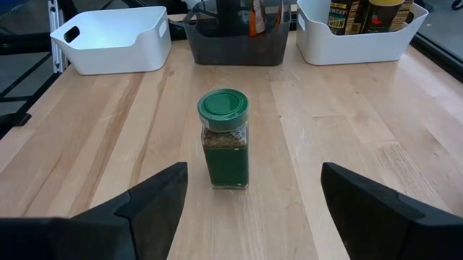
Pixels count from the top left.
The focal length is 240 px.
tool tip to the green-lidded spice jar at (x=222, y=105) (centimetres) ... 10
